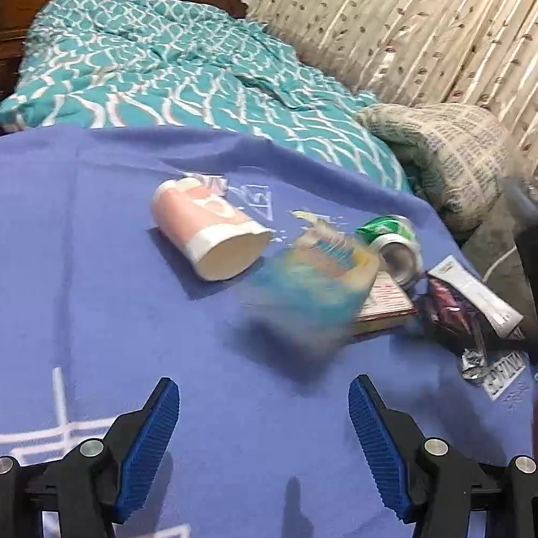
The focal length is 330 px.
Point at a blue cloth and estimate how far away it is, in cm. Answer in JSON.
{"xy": [8, 293], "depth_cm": 16.6}
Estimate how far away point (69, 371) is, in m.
0.156
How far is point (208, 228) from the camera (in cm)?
22.1
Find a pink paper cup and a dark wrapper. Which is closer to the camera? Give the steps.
Pink paper cup: at (211, 237), depth: about 21.6 cm
Dark wrapper: at (451, 309), depth: about 30.7 cm
Compare the depths: 21.6 < 30.7
Closer: pink paper cup
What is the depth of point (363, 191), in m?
0.490
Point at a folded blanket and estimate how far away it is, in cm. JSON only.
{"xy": [445, 159], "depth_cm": 65.0}
